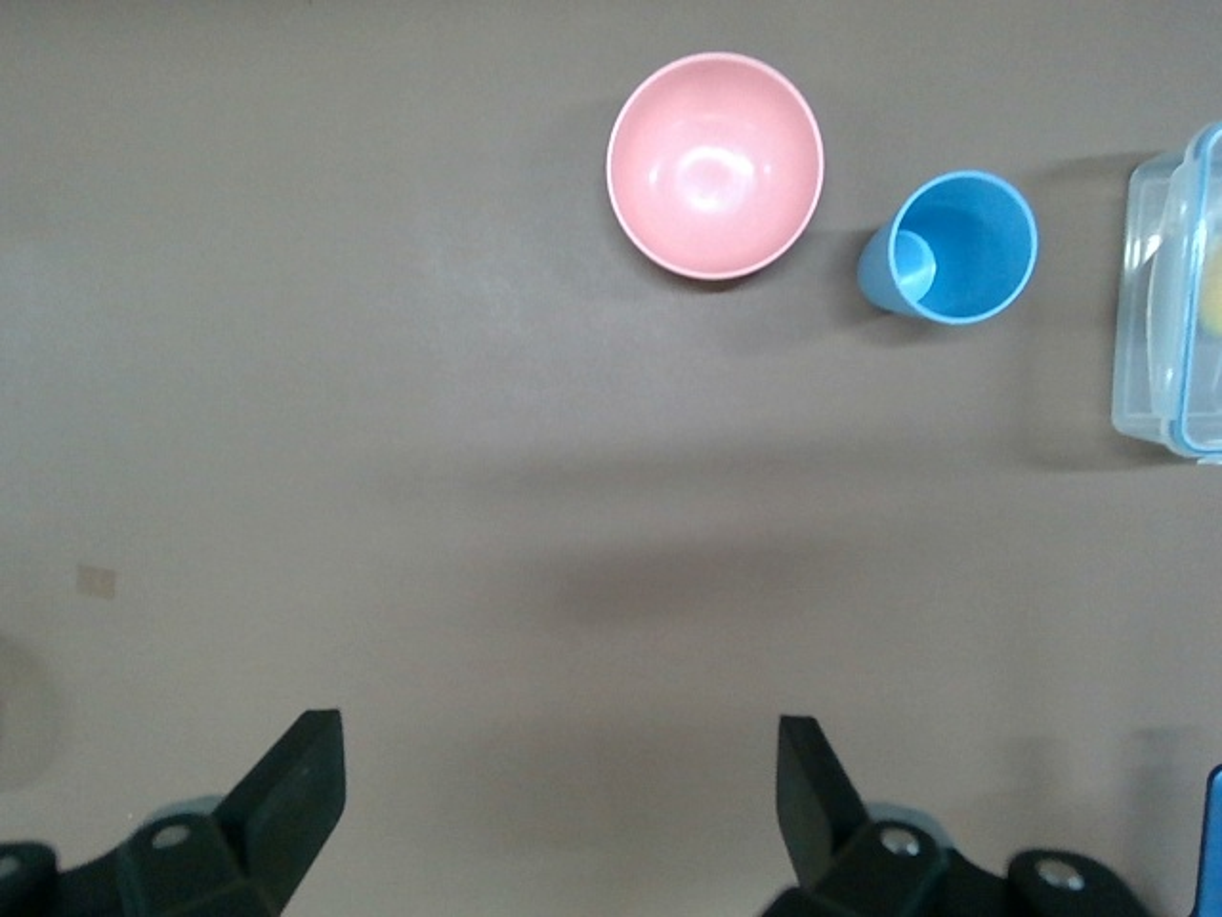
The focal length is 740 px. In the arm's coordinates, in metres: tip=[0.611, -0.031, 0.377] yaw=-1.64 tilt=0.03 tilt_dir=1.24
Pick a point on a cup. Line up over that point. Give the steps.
Cup: at (951, 258)
Spot straight below the gripper: (609, 486)
Gap right in the picture ≈ 0.230 m
Gap up in the picture ≈ 0.155 m
Picture right, in the arm's axes = (cos(yaw), sin(yaw)) = (cos(-1.64), sin(-1.64)) = (-0.069, -0.998)
Picture up, in the arm's axes = (-sin(yaw), cos(yaw)) = (0.998, -0.069)
Move = gap right × picture right + gap up × picture up = 0.230 × (-0.069, -0.998) + 0.155 × (0.998, -0.069) = (0.139, -0.240) m
New position = tip + move = (0.611, -0.031) + (0.139, -0.240) = (0.750, -0.271) m
Distance to move = √(0.139² + (-0.240)²) = 0.277 m
Lined up to begin with (within 0.02 m)? 0.277 ≥ 0.02, so no
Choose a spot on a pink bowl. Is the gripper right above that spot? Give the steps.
Pink bowl: at (715, 151)
Spot straight below the gripper: (609, 486)
Gap right in the picture ≈ 0.074 m
Gap up in the picture ≈ 0.230 m
Picture right, in the arm's axes = (cos(yaw), sin(yaw)) = (cos(-1.64), sin(-1.64)) = (-0.069, -0.998)
Picture up, in the arm's axes = (-sin(yaw), cos(yaw)) = (0.998, -0.069)
Move = gap right × picture right + gap up × picture up = 0.074 × (-0.069, -0.998) + 0.230 × (0.998, -0.069) = (0.224, -0.090) m
New position = tip + move = (0.611, -0.031) + (0.224, -0.090) = (0.835, -0.121) m
Distance to move = √(0.224² + (-0.090)²) = 0.241 m
Lined up (within 0.02 m)? 0.241 ≥ 0.02, so no
